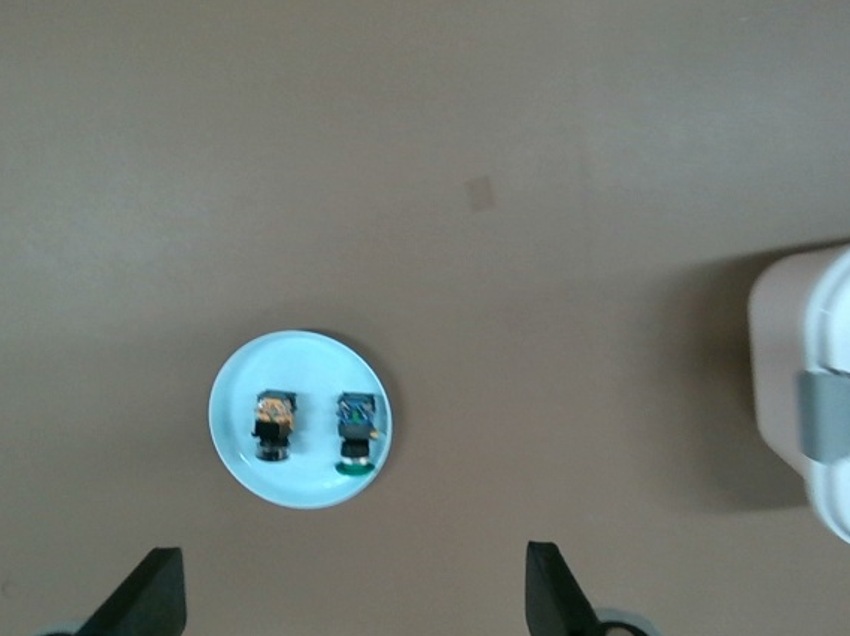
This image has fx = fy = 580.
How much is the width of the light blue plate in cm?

18.6

